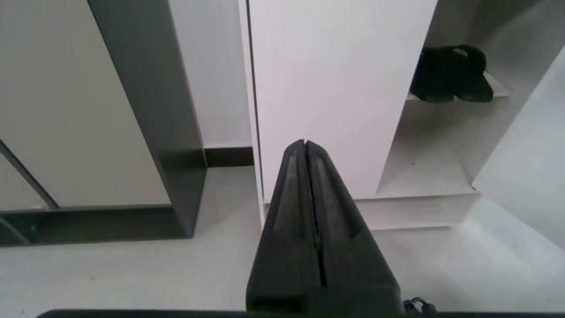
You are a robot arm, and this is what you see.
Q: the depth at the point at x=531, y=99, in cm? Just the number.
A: 51.2
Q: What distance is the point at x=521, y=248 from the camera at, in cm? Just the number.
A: 71.3
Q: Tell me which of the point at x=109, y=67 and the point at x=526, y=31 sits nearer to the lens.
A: point at x=109, y=67
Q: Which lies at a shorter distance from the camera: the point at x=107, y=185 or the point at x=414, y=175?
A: point at x=107, y=185
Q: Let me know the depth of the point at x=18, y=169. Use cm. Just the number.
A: 53.7
